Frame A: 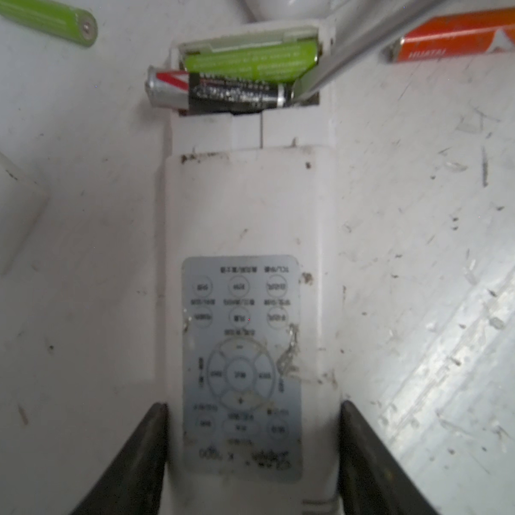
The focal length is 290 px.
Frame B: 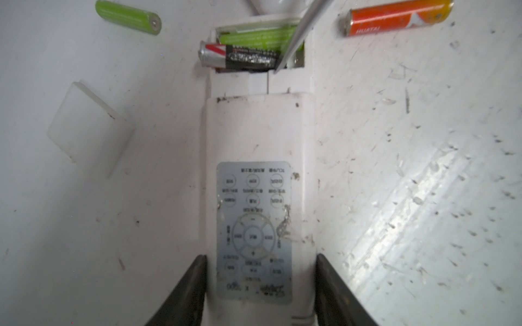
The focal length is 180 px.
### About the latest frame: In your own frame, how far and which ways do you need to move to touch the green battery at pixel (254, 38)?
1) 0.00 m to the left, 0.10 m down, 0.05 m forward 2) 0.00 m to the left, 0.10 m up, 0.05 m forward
2

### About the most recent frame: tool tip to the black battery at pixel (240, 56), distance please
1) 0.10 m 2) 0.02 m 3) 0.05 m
1

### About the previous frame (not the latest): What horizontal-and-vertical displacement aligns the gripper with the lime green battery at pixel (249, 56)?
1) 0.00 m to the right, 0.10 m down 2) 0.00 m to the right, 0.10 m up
2

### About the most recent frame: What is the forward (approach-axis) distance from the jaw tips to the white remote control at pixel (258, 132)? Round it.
0.02 m

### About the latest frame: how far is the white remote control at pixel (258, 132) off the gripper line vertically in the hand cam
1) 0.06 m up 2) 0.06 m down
1

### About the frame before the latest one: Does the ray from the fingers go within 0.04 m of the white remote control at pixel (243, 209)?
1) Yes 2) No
2

